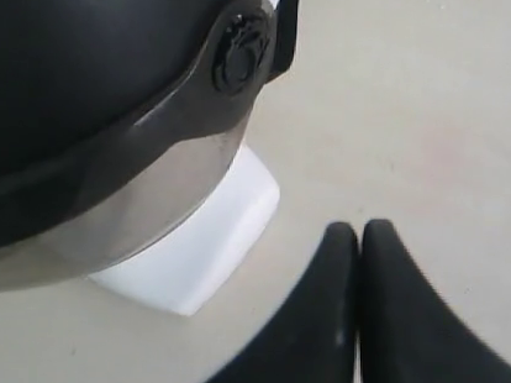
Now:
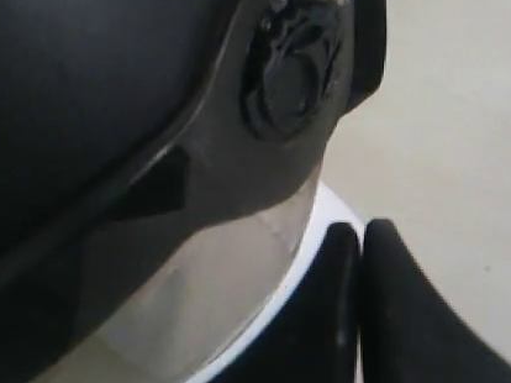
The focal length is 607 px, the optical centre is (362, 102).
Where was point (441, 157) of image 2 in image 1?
[334, 124]
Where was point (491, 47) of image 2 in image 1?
[382, 40]
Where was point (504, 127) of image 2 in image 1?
[385, 105]
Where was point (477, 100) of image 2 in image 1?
[366, 81]
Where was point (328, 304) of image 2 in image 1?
on the gripper
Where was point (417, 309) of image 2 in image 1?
on the gripper
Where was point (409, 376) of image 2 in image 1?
on the gripper
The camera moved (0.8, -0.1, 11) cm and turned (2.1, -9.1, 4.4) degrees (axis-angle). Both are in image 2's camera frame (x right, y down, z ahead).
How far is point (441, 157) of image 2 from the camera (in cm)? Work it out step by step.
Same point in image 1: (334, 124)
Lens distortion: small
With the camera's turn undone = (334, 124) rotated by (-2.1, 9.1, -4.4) degrees = (433, 145)
Shift in y = 145 - 157 = -12 px
Pixels from centre = 145 - 102 = 43 px
Depth = (focal length * move down - pixels from centre * move ahead) / shift = (607 * (-0.1) - 43 * 11) / (-12) = (-60.7 - 473) / (-12) = -533.7 / (-12) = 44.5 cm
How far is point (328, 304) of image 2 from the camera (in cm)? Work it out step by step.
Same point in image 1: it moves with the camera, so can't triangulate
Estimated depth: about 8.5 cm
